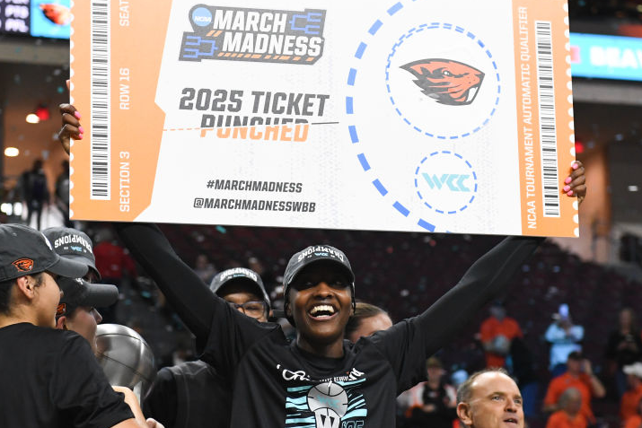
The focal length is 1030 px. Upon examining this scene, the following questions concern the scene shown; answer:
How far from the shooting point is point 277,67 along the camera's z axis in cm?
288

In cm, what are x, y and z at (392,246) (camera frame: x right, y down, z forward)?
(100, 45, 1435)

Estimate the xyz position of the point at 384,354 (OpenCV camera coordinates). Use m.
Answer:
(0.17, 0.37, 2.70)

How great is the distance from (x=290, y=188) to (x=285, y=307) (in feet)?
1.09

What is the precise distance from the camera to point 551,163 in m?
3.00

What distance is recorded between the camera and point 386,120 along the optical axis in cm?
293

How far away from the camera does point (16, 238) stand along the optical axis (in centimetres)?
223

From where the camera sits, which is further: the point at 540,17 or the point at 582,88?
the point at 582,88

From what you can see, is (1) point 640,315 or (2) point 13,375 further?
(1) point 640,315

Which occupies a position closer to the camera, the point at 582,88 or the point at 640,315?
the point at 640,315

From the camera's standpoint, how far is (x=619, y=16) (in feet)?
52.4

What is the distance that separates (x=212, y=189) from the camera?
277 centimetres

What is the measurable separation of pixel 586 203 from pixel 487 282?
16.8 meters

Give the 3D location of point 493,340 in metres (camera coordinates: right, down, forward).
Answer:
(1.60, 1.18, 9.62)

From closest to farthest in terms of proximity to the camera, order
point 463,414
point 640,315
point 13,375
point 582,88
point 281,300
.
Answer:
point 13,375
point 463,414
point 281,300
point 640,315
point 582,88

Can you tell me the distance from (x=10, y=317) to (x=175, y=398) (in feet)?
2.53

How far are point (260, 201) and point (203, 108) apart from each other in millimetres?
302

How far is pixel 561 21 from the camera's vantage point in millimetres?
3086

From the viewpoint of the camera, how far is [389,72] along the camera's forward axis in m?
2.98

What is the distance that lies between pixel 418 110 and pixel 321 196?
40cm

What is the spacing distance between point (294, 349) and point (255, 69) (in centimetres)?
79

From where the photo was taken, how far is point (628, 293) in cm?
1422

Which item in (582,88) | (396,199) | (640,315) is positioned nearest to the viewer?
(396,199)
